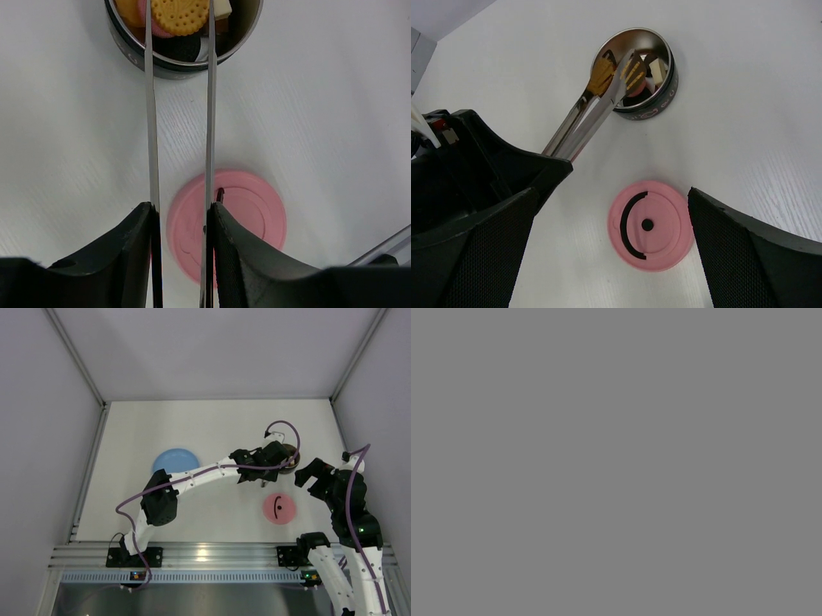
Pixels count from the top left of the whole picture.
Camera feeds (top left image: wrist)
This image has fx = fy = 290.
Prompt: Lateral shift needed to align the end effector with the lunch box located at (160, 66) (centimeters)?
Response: Left: 1.6 cm

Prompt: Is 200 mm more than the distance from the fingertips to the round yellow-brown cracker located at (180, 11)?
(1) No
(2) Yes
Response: 2

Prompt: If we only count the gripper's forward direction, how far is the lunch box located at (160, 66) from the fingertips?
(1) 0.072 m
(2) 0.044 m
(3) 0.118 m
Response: 3

